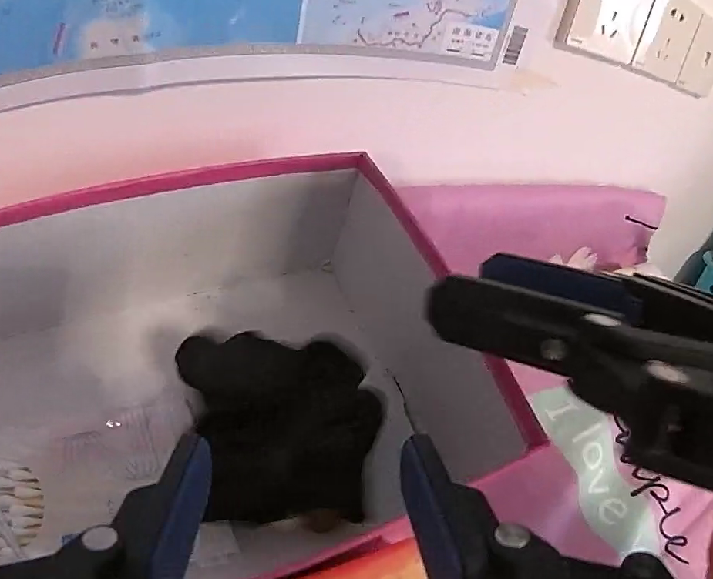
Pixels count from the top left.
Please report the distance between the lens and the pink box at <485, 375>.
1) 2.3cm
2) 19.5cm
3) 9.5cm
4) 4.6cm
2
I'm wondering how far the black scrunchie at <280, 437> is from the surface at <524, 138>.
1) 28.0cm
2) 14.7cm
1
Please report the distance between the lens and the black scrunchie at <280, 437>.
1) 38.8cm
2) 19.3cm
2
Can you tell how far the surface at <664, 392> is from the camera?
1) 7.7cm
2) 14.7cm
1
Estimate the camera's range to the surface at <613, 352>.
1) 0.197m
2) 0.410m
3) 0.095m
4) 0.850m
3
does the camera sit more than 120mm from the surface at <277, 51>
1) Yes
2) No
1
